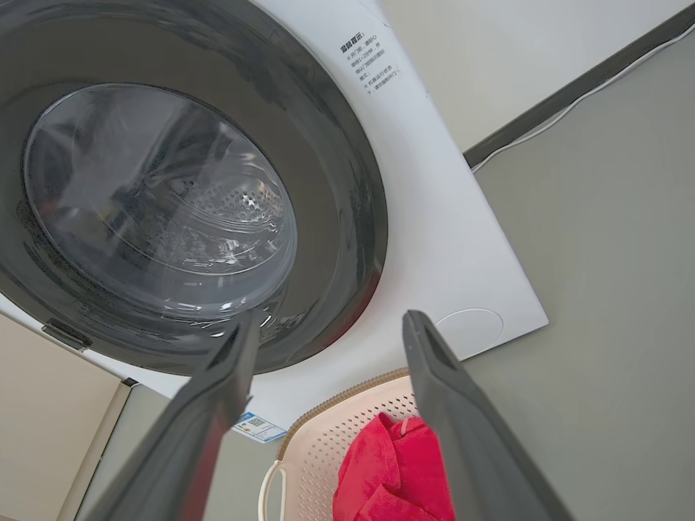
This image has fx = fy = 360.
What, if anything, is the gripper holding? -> The gripper isn't holding anything.
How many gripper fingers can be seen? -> Two fingers.
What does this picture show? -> A robot gripper's two grey fingers in front of a white front-loading washing machine, with a perforated basket holding red cloth on the grey floor beside it.
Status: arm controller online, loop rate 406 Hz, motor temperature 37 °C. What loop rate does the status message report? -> The reported loop rate is 406 Hz.
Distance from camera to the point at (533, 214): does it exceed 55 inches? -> no
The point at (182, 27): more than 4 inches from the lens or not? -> yes
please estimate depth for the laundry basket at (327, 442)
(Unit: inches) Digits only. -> 22.5
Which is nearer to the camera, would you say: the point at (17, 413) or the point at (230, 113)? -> point at (230, 113)
